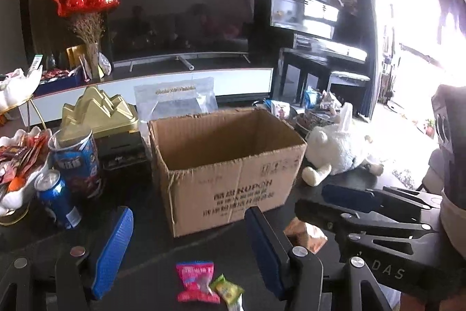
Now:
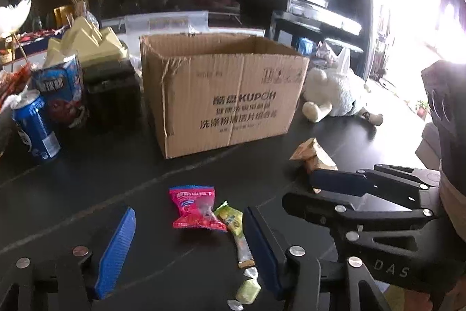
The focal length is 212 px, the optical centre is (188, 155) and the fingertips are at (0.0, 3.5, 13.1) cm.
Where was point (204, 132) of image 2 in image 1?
[206, 217]
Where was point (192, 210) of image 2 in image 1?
[193, 287]
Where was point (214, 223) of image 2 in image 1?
[210, 296]
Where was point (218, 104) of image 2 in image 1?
[218, 199]
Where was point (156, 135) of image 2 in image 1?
[166, 215]
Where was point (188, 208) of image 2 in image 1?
[190, 285]
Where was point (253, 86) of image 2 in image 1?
[250, 180]
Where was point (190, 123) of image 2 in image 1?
[194, 214]
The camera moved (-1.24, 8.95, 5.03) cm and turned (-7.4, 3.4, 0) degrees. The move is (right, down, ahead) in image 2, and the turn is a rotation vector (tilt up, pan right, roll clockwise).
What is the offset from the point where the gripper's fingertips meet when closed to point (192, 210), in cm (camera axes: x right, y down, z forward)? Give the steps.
In image 1: (193, 287)
Lens distortion: too large to triangulate
Estimated depth ≈ 22.1 cm
Right of the camera ≈ 0.4 cm
Down from the camera ≈ 5.9 cm
From the fingertips = (right, down, depth) - fingertips = (0.4, 5.9, 22.1) - (0.0, 3.5, 13.1) = (0.4, 2.4, 9.0) cm
Would the fingertips close on that exact spot? no
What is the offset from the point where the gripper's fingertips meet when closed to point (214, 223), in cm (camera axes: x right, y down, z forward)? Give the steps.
In image 1: (210, 296)
Lens distortion: too large to triangulate
Estimated depth ≈ 21.8 cm
Right of the camera ≈ 2.8 cm
Down from the camera ≈ 7.2 cm
From the fingertips = (right, down, depth) - fingertips = (2.8, 7.2, 21.8) - (0.0, 3.5, 13.1) = (2.8, 3.7, 8.7) cm
Would the fingertips close on that exact spot? no
